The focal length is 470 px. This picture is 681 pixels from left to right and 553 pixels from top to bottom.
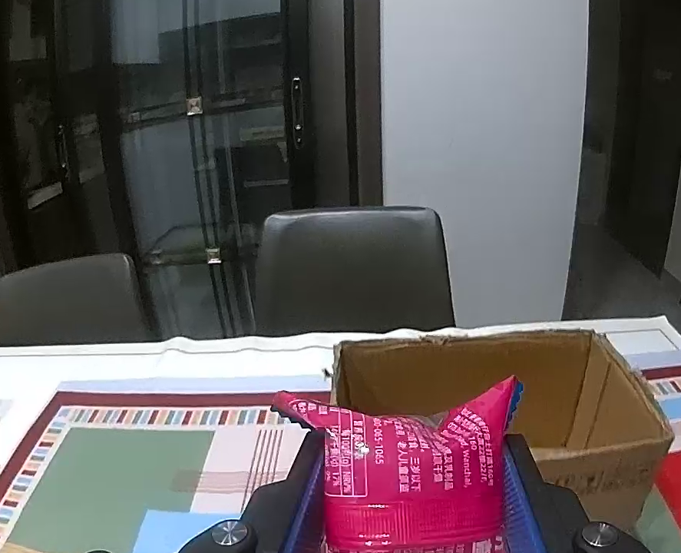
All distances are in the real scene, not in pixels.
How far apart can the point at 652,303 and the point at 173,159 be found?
237.5 cm

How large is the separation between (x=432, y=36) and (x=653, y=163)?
2.193 m

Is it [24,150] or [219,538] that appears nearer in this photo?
[219,538]

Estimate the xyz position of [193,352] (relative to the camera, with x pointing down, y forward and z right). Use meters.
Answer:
(0.111, 0.692, -0.228)

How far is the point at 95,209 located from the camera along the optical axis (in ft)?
5.216

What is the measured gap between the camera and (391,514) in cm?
8.4

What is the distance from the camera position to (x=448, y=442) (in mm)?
93

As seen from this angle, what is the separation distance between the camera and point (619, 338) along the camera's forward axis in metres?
0.627

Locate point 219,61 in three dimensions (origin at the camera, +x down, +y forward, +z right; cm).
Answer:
(-66.7, 133.0, -39.0)

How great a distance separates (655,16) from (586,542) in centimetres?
334.5

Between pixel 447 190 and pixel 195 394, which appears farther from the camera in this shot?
pixel 447 190

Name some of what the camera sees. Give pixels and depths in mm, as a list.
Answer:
- open cardboard box [603, 418]: 353 mm
- tabletop [135, 464]: 475 mm
- crinkly pink snack packet [411, 471]: 87 mm

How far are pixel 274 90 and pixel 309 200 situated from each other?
36.7 cm

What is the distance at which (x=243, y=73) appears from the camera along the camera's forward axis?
52.89 inches

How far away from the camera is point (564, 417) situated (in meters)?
0.410

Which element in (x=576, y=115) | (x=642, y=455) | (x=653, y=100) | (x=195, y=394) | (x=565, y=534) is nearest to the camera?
(x=565, y=534)

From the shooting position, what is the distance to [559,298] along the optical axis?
143.7 centimetres

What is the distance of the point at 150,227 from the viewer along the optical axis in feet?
5.195
